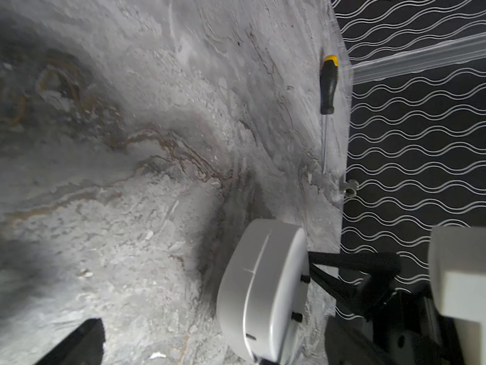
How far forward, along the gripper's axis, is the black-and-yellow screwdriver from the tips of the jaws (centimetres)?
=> about 37.7 cm
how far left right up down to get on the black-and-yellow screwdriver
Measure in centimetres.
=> 18.9 cm to the right, 9.6 cm up
